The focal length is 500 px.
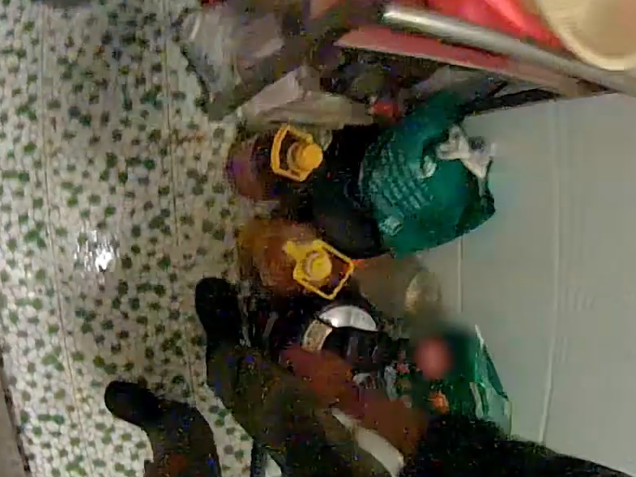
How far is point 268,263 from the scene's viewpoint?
1151 mm

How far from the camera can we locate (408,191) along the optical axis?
1.026 m

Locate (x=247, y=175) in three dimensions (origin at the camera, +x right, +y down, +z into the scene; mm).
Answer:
(-162, -148, 1149)

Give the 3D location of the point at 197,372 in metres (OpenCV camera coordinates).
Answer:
(-0.281, 0.317, 1.129)

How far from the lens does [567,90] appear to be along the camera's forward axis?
74.9cm

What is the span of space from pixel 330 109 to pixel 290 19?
194mm

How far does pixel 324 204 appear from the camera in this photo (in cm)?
111.6

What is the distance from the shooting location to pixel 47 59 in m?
0.942

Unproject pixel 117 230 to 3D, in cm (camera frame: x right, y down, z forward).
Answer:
(-44.6, -2.2, 105.7)

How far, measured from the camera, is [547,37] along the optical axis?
1.412 feet

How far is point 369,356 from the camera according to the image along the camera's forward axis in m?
1.062

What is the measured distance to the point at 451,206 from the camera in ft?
3.250

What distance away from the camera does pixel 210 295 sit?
1163 mm
